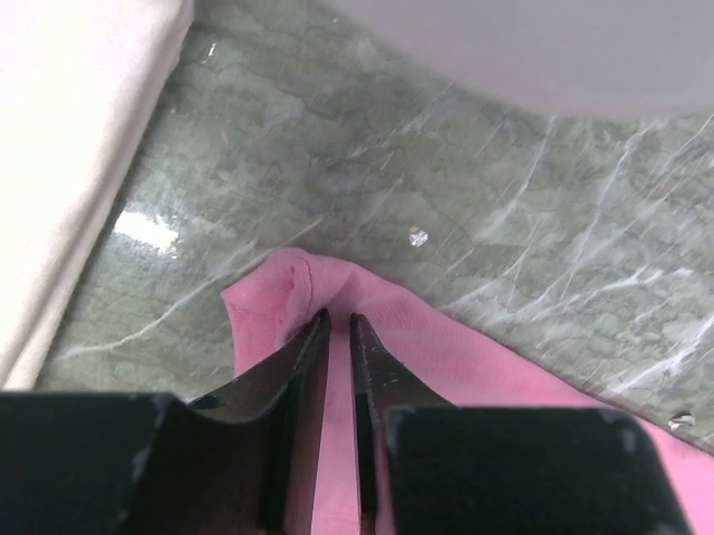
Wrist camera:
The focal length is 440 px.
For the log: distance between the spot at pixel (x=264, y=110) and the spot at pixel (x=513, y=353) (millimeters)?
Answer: Around 130 mm, point to point.
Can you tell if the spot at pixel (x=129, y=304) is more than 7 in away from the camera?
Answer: No
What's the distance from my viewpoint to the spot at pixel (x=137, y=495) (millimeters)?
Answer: Approximately 33 mm.
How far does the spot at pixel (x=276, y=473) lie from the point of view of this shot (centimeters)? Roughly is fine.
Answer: 7 cm, roughly.
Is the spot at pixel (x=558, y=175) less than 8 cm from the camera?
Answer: No
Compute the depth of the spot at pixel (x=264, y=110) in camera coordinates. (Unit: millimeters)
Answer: 124 mm or so.
